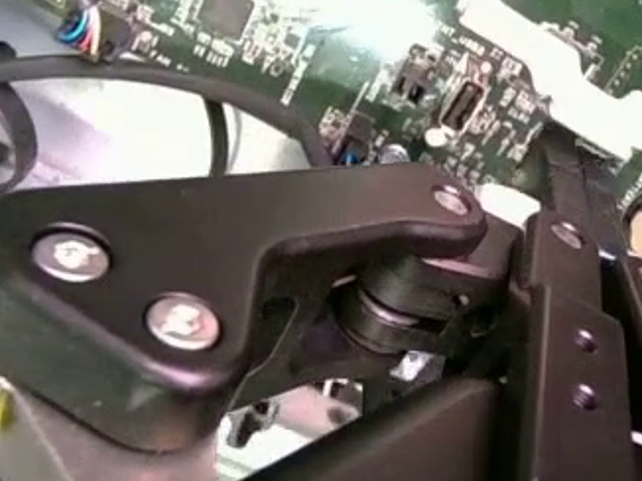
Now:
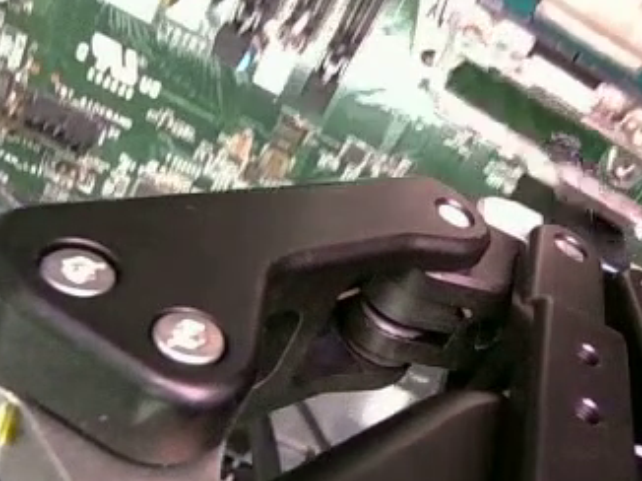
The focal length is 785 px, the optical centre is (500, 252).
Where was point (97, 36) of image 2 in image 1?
out of view
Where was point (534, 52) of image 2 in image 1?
out of view
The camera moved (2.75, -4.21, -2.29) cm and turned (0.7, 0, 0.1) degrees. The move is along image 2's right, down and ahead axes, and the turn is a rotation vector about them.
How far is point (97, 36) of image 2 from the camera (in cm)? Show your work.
Match in image 1: out of view, so can't triangulate
Depth by eye: about 18.3 cm
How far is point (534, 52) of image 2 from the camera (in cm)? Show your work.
Match in image 1: out of view, so can't triangulate
Depth by eye: about 17.8 cm
